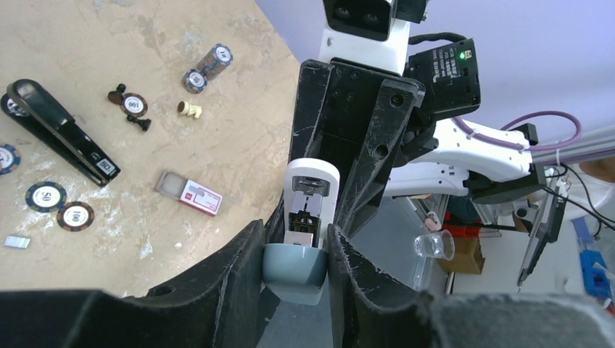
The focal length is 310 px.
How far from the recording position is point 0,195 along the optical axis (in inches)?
14.29

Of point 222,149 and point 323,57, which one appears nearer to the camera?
point 323,57

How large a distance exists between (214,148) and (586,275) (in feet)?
10.387

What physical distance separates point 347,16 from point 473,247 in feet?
9.884

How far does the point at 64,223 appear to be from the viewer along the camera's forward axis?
0.396m

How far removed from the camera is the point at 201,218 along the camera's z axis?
1.734 feet

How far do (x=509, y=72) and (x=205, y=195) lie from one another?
0.644m

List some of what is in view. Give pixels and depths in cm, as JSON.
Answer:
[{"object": "staples", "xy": [16, 243], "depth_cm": 36.0}, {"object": "metal channel", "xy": [303, 218], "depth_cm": 15.8}, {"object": "slim black stapler", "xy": [62, 133], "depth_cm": 37.2}]

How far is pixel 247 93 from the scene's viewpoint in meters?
0.652

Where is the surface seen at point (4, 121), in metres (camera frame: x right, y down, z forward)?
(-0.377, -0.068, 0.378)

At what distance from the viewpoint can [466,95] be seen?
256 millimetres

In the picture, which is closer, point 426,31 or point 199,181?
point 199,181

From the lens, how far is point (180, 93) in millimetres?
546

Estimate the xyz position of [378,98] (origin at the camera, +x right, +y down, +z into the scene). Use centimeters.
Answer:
(4.2, -4.9, 19.5)

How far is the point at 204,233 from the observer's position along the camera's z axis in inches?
20.72

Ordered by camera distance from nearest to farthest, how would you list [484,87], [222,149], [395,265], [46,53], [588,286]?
1. [46,53]
2. [222,149]
3. [484,87]
4. [395,265]
5. [588,286]

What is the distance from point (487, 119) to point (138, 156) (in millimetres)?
730

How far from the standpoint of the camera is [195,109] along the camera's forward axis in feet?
1.785
